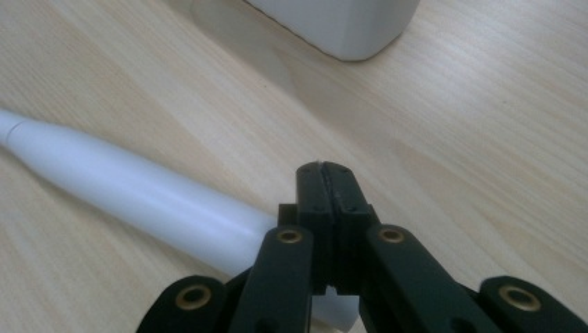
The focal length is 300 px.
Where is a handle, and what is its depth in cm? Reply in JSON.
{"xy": [140, 194], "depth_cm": 11.7}
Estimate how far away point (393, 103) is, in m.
0.161
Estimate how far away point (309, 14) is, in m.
0.154
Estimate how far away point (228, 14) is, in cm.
18.5
